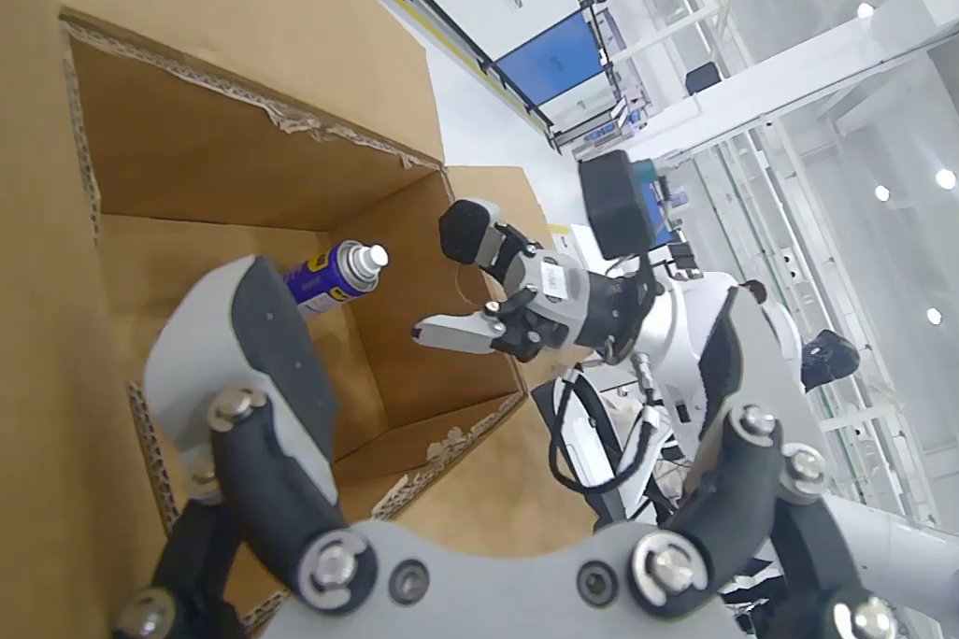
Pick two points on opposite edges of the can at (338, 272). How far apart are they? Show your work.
Real size ≈ 4.2 cm
Edges: (328, 251), (352, 300)
Size in pixels = √((352 - 328)² + (300 - 251)²) = 55 px
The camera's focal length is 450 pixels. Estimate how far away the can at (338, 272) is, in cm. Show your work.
Distance from the camera = focal length · real size / size in pixels = 450 · 4.2 / 55 = 34.4 cm
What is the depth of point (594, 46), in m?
4.170
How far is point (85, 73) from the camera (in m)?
0.181
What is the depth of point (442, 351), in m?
0.432
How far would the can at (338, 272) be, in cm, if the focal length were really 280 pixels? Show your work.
Distance from the camera = focal length · real size / size in pixels = 280 · 4.2 / 55 = 21.4 cm
